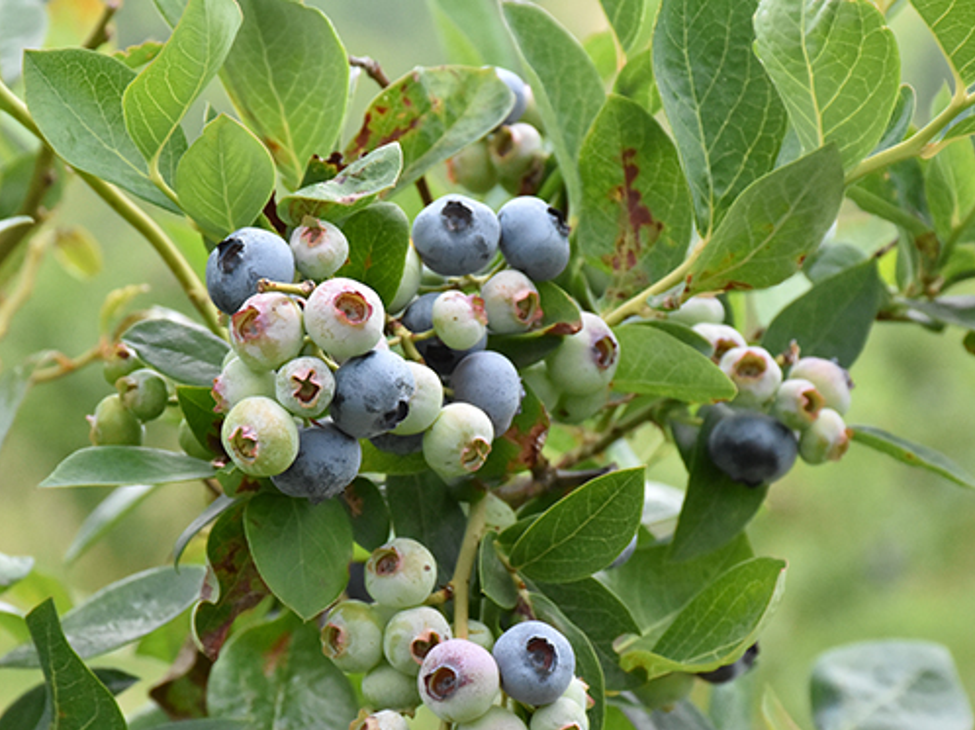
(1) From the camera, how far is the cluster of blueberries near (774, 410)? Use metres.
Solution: 0.325 m or so.
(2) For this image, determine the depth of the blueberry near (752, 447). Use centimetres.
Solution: Estimated at 32.1 cm.
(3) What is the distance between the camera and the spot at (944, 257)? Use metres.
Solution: It's 0.364 m away.
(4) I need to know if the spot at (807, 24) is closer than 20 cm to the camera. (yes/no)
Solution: No
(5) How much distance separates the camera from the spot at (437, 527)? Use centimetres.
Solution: 30.9 cm from the camera.
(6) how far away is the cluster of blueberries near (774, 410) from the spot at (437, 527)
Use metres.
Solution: It's about 0.065 m.
